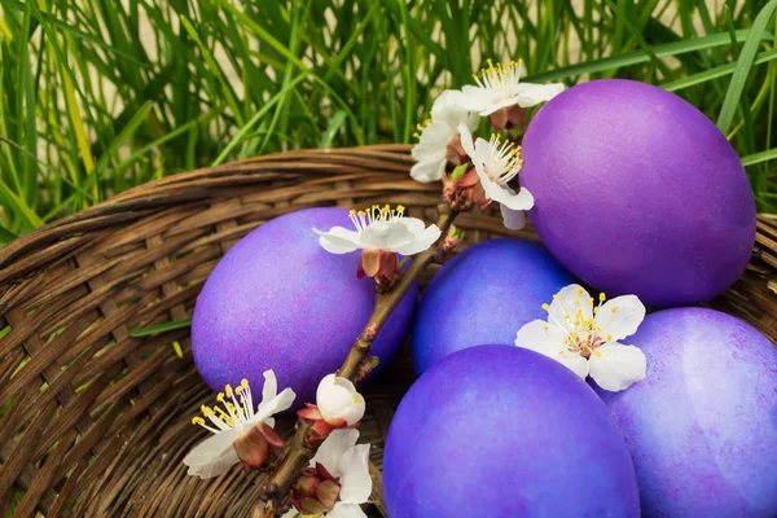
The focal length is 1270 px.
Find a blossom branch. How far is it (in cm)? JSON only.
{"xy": [354, 364], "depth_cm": 25.0}
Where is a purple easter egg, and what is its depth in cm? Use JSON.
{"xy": [637, 193], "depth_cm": 26.1}
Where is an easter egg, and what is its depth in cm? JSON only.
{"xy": [505, 442], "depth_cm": 22.8}
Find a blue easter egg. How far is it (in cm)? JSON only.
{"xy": [288, 308], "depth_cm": 27.1}
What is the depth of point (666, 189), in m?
0.261
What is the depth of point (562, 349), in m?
0.259
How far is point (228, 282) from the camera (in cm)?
27.9
